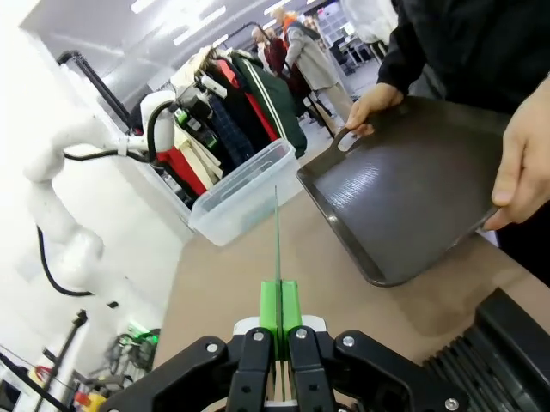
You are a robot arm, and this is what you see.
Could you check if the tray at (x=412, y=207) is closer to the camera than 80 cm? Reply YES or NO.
YES.

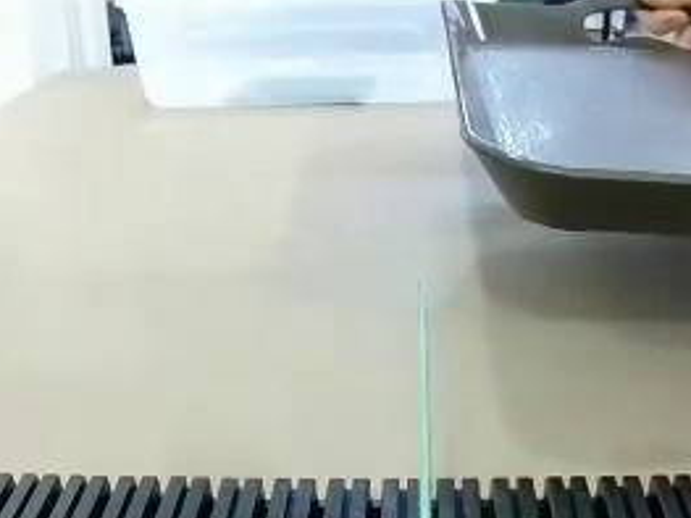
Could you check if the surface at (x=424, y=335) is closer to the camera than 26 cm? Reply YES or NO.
NO.

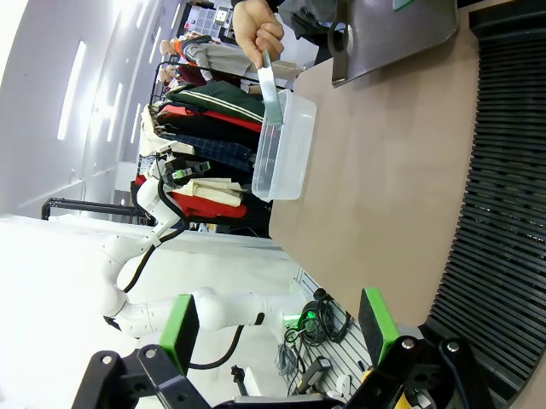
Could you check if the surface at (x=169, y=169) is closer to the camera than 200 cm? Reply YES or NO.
YES.

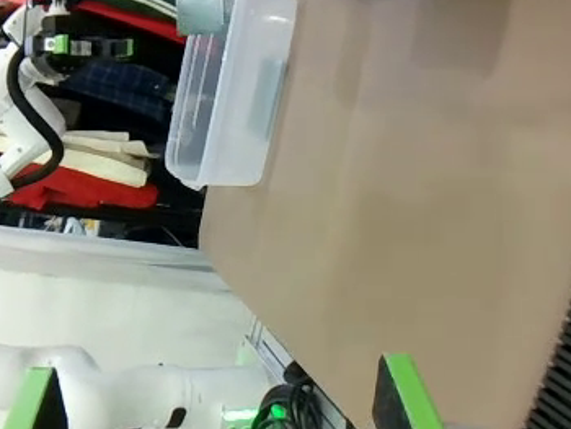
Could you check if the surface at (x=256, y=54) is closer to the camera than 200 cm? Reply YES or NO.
YES.

